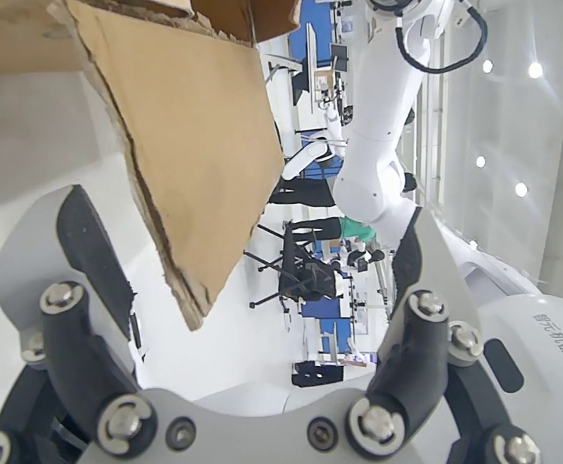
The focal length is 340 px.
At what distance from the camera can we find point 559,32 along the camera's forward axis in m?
6.540

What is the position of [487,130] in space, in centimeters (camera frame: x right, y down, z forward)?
(548.8, -268.6, 903.9)

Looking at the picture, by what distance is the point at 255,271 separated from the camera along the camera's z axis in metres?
3.387

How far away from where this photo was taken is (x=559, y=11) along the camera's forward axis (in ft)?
20.992

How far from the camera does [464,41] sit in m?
8.297

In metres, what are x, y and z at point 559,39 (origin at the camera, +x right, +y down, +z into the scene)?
(5.746, -3.917, 6.609)

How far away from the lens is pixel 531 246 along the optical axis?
8.517m

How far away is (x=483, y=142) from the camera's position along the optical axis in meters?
9.214

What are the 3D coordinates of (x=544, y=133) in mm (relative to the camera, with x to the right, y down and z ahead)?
(5928, -2202, 7621)

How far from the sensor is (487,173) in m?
9.425

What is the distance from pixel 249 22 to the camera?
0.340 meters

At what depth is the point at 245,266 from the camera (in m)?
3.136
